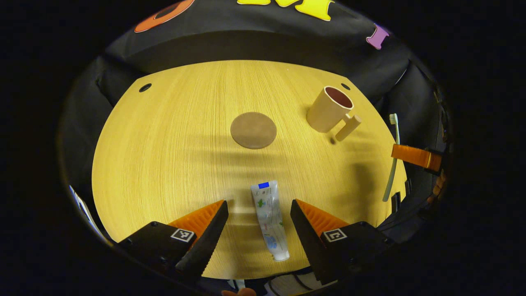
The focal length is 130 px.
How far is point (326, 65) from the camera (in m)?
0.444
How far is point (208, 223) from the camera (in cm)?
9.1
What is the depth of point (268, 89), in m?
0.320
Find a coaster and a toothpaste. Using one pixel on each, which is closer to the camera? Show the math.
Coaster: at (253, 130), depth ≈ 24.3 cm
Toothpaste: at (269, 220), depth ≈ 16.9 cm
Depths: 16.9 < 24.3
Closer: toothpaste
